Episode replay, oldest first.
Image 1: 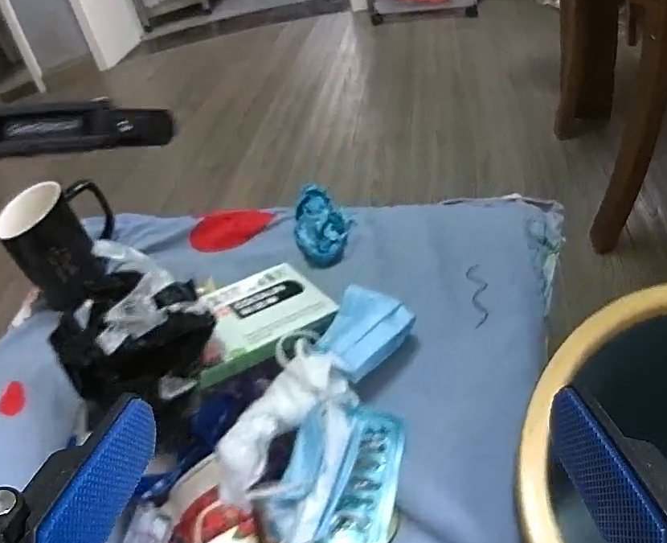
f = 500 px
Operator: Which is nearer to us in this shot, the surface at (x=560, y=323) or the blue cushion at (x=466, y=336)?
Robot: blue cushion at (x=466, y=336)
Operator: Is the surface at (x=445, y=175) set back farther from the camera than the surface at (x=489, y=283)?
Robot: yes
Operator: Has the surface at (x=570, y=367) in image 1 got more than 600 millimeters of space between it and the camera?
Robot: no
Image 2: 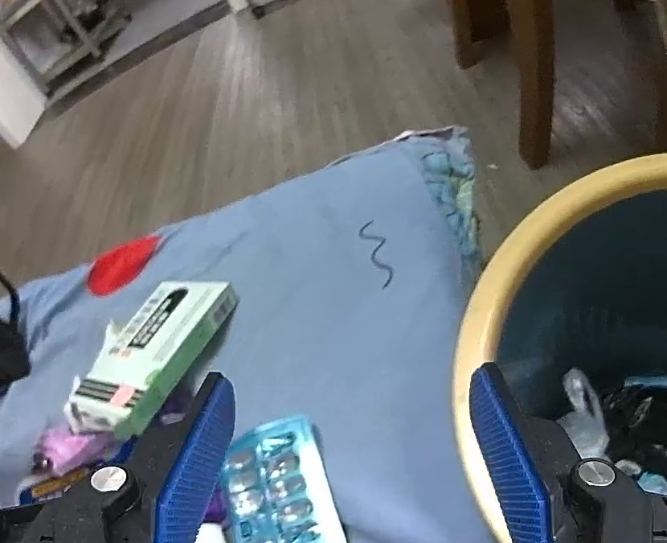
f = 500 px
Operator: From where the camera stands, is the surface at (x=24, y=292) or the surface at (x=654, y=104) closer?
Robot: surface at (x=24, y=292)
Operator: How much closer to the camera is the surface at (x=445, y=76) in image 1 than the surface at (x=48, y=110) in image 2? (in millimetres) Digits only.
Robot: 793
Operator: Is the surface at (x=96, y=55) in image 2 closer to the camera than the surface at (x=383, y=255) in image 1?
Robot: no
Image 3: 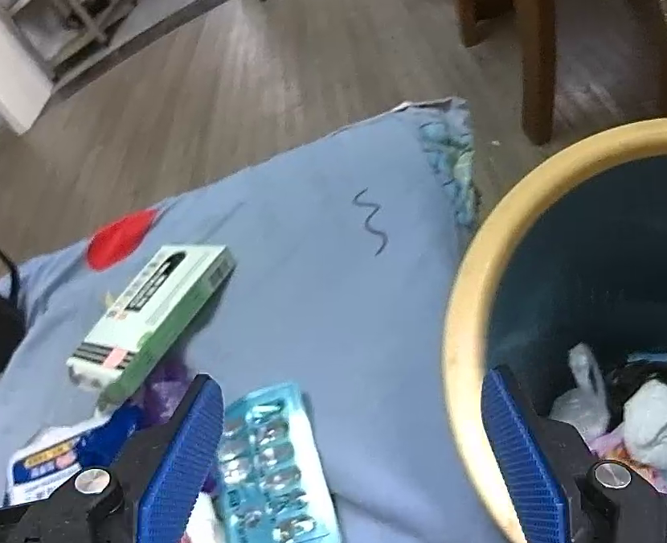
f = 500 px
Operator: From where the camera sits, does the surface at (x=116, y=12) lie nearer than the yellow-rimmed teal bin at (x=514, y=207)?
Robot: no
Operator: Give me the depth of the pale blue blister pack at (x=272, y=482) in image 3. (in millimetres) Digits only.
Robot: 234
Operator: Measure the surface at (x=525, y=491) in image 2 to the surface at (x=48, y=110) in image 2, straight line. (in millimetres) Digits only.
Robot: 2381
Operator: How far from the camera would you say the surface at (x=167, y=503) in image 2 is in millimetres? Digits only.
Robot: 76
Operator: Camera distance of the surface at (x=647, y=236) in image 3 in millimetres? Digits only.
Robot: 270
